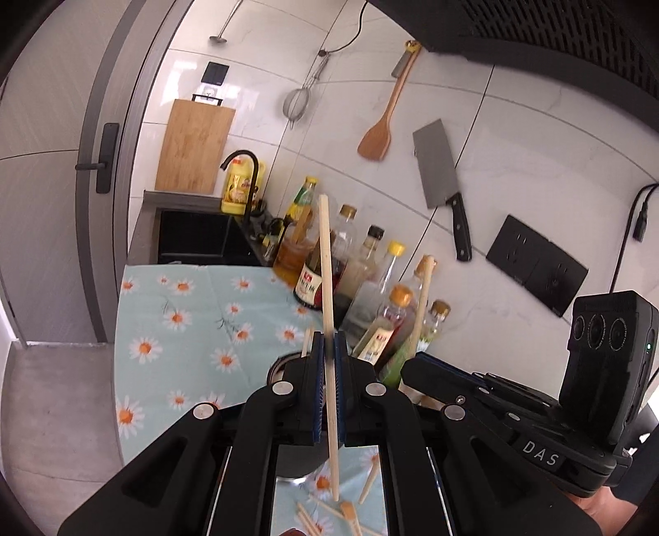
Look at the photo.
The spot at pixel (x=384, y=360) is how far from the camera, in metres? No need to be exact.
0.48 meters

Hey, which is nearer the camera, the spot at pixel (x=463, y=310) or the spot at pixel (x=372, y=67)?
the spot at pixel (x=463, y=310)

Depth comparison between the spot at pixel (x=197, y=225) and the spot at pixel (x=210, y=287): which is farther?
the spot at pixel (x=197, y=225)

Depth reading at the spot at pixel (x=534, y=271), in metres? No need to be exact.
0.30 meters

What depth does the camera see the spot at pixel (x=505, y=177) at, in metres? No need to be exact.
0.34 meters

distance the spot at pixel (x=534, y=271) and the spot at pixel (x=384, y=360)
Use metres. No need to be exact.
0.33 meters

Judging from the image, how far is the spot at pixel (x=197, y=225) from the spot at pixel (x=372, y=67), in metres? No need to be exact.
0.84 meters

